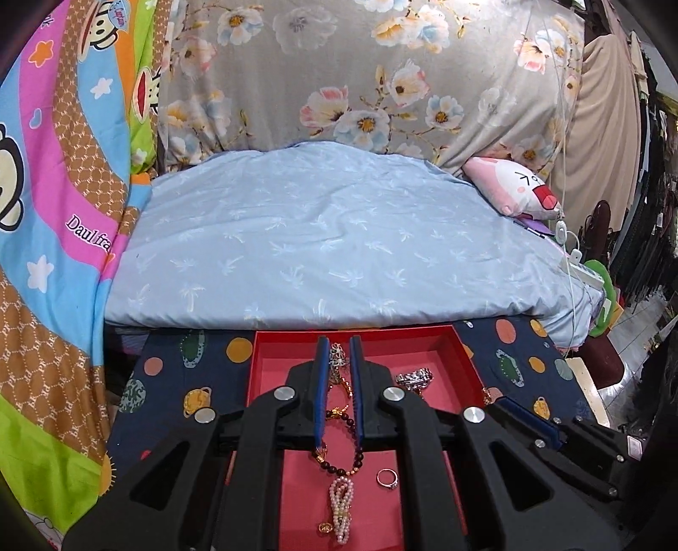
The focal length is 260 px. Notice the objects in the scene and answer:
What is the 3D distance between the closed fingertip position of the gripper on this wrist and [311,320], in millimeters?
190

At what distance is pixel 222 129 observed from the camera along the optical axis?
81.9 centimetres

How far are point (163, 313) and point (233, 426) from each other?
292 millimetres

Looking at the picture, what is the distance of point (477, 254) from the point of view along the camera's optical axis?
50.8cm

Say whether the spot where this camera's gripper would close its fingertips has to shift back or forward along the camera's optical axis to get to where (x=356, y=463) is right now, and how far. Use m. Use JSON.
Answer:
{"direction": "forward", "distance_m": 0.073}

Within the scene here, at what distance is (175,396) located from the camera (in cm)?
23.5

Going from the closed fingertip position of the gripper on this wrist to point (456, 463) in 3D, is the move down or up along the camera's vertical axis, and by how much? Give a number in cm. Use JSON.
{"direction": "down", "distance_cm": 2.1}

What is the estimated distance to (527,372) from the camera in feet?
0.98

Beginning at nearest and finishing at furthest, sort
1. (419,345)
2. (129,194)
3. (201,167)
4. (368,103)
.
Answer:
1. (419,345)
2. (129,194)
3. (201,167)
4. (368,103)

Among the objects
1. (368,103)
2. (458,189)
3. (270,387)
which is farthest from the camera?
(458,189)

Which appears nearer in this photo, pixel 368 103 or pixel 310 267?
pixel 310 267

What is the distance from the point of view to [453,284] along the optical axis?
407 millimetres

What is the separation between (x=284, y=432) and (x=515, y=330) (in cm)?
44.3

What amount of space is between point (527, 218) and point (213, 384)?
1.07m

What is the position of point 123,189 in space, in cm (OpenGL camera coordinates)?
(-47.7, 19.1, -40.4)

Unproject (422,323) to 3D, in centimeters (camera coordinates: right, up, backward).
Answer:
(11.7, -6.7, -34.7)

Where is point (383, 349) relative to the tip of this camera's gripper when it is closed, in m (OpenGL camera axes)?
(0.055, -0.057, -0.181)

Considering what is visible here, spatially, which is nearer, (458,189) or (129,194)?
(129,194)

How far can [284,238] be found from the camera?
0.46 meters

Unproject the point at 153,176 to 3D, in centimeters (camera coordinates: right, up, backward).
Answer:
(-60.8, 32.6, -64.8)

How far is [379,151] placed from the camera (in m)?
0.98

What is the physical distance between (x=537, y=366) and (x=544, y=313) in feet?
0.49

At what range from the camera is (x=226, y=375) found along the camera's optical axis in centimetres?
27.3

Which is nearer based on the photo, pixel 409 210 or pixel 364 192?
pixel 409 210

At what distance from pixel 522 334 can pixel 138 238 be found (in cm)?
74.1

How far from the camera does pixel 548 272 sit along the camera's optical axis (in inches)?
19.81
